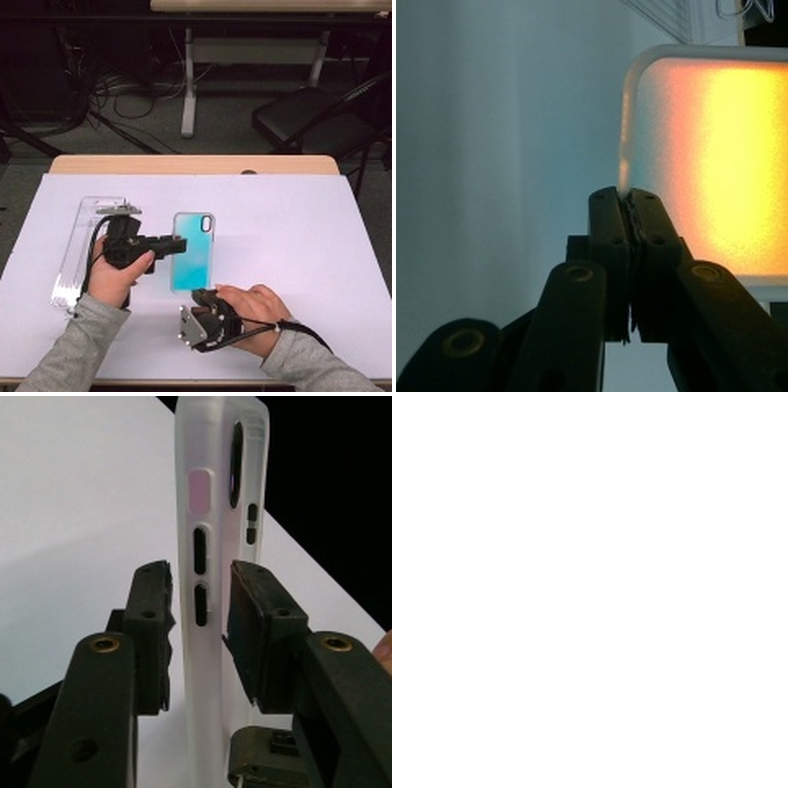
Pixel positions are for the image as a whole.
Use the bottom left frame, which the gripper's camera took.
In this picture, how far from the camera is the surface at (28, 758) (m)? 0.059 m
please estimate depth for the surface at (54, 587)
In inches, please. 9.8 in
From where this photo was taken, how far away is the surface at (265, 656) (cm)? 8.0 cm
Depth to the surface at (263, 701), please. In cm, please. 8.3 cm
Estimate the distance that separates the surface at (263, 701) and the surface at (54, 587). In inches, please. 8.1 in
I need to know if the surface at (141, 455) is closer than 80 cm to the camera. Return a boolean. true
